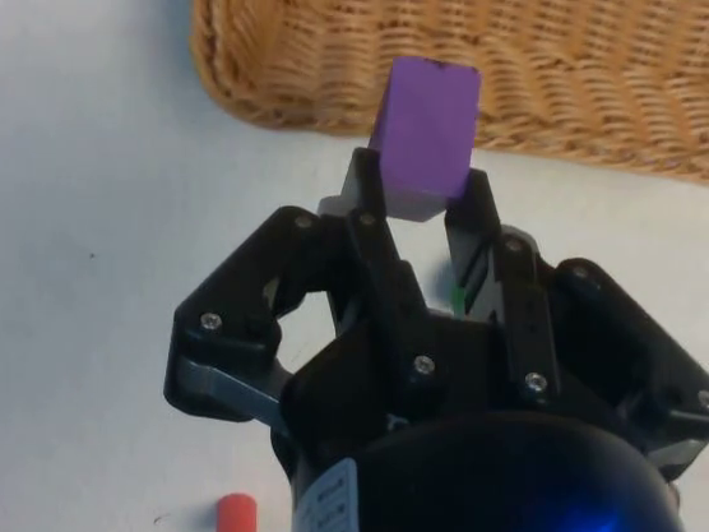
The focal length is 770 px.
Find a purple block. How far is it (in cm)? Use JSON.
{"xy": [423, 132], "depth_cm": 21.7}
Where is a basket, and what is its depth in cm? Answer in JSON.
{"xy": [597, 78], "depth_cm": 35.4}
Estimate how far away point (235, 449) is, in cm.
51.8
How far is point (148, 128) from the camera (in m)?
0.377
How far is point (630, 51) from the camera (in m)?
0.360
